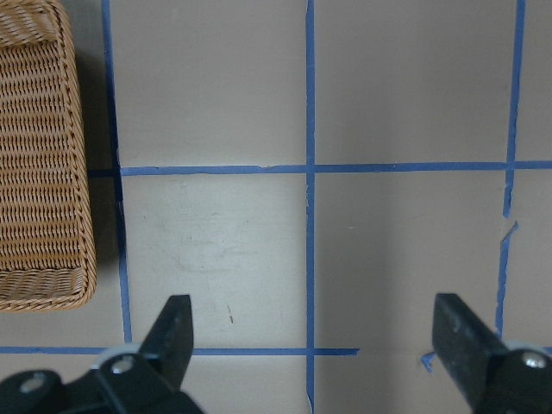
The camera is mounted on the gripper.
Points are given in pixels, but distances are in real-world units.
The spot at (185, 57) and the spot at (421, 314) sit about 42.4 cm from each other.
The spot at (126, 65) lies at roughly 47.1 cm from the camera.
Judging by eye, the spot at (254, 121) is 47.7 cm from the camera.
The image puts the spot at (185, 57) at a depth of 46.8 cm.
